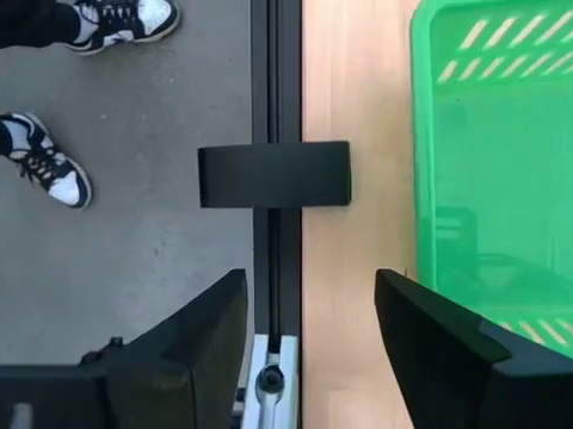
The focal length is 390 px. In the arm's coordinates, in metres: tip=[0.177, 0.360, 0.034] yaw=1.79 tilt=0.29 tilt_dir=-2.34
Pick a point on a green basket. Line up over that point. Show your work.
Green basket: pixel (538, 72)
Going straight down, the gripper lands at: (326, 249)
Offset right in the picture ~ 0.072 m
Offset up in the picture ~ 0.066 m
Picture right, in the arm's axes = (cos(yaw), sin(yaw)) = (cos(1.79), sin(1.79)) = (-0.217, 0.976)
Picture up, in the arm's axes = (-sin(yaw), cos(yaw)) = (-0.976, -0.217)
Move = offset right * picture right + offset up * picture up = 0.072 * (-0.217, 0.976) + 0.066 * (-0.976, -0.217) = (-0.080, 0.056) m
Target = tip + move = (0.177, 0.360) + (-0.080, 0.056) = (0.097, 0.416) m
Length of the move = sqrt((-0.080)**2 + 0.056**2) = 0.098 m
Lined up already (within 0.02 m)? 0.098 >= 0.02, so no
